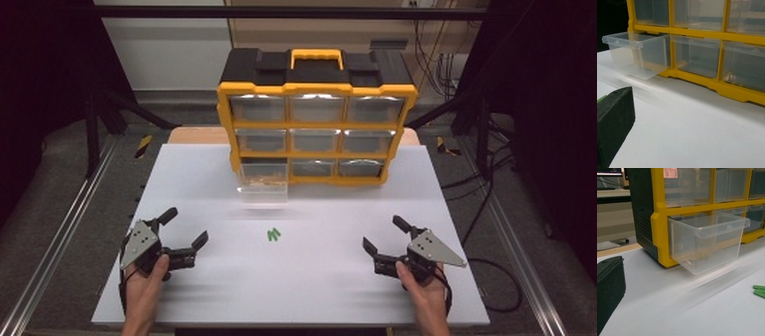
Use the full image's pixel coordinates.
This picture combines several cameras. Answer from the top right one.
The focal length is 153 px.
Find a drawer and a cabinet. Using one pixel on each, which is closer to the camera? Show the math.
Drawer: at (636, 54), depth ≈ 29.6 cm
Cabinet: at (734, 38), depth ≈ 25.4 cm
Depths: 25.4 < 29.6
Closer to the camera: cabinet
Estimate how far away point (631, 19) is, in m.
0.385
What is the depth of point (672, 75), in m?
0.368
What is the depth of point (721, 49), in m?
0.278
